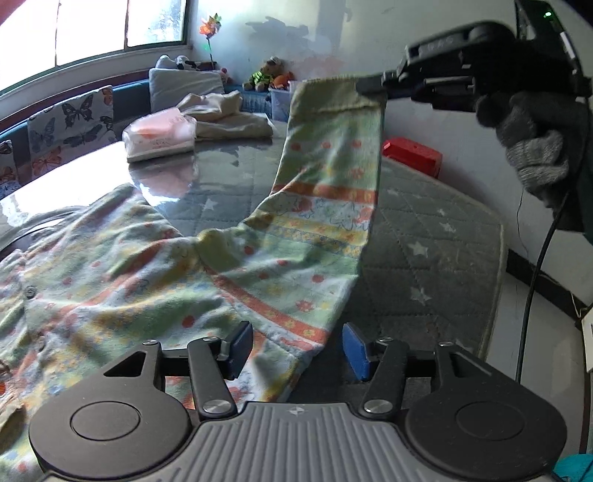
> Roughly how much farther back than pixel column 290, row 267 is pixel column 436, row 246? Reply in plain English.
Pixel column 436, row 246 is farther by 5.5cm.
> Is the grey star-quilted mat seen at column 419, row 237 out past 40cm from the camera? Return a boolean.
false
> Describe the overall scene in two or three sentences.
A pale green patterned garment lies on a grey surface decorated with stars, with one sleeve held up by a black gripper at the upper right. Another black gripper with two fingers is in the foreground. Behind them are cushions, folded cloth, soft toys and a window.
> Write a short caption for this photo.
Gripper lifting a patterned shirt's sleeve
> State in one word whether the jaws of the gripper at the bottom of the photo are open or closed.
Open
